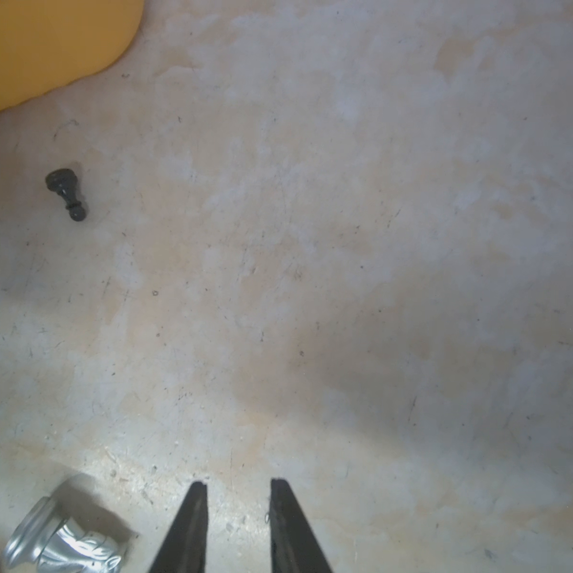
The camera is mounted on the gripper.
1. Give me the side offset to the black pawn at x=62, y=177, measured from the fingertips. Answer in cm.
9.4 centimetres left
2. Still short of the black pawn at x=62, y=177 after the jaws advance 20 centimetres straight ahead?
no
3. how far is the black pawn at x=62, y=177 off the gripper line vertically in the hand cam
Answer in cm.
6.6 centimetres up
